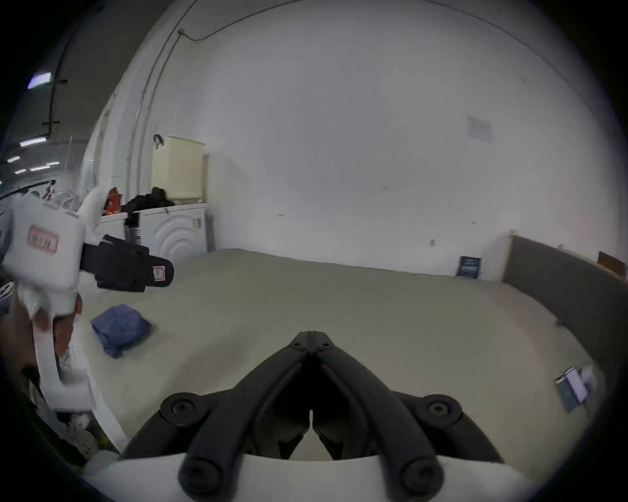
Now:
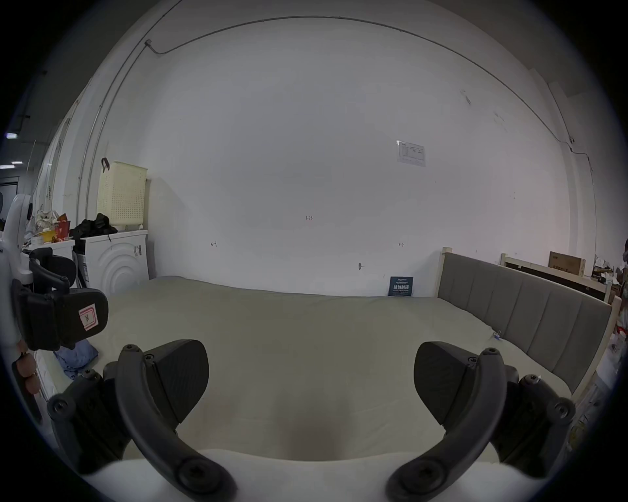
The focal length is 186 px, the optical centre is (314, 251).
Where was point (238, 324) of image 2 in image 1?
[313, 295]
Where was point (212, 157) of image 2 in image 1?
[275, 129]
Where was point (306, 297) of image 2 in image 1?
[377, 271]
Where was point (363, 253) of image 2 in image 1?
[435, 230]
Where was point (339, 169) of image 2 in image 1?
[410, 141]
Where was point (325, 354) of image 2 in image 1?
[409, 328]
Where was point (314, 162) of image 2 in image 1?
[384, 133]
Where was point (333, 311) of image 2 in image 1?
[407, 287]
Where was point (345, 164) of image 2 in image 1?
[415, 136]
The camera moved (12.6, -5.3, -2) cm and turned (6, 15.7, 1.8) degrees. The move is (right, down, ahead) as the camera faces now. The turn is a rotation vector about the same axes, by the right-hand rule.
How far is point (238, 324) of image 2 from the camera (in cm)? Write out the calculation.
Same point in image 1: (313, 295)
Lens distortion: too large to triangulate
Depth: about 68.7 cm
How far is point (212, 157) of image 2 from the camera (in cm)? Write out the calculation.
Same point in image 1: (275, 129)
Lens distortion: too large to triangulate
Depth: about 107.6 cm
